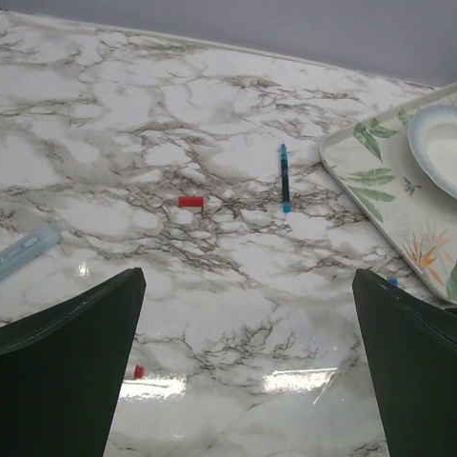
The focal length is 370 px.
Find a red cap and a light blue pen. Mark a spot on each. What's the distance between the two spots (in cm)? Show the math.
Red cap: at (187, 200), depth ≈ 46.0 cm
Light blue pen: at (28, 248), depth ≈ 37.8 cm
Offset in the image plane ≈ 15.7 cm
Depth offset = 46.0 - 37.8 = 8.2 cm
Distance = sqrt(offset in the image plane^2 + depth offset^2) = sqrt(15.7^2 + 8.2^2) = 17.7 cm
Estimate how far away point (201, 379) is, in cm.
36.6
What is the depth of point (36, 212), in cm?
41.3
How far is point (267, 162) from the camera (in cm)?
52.8
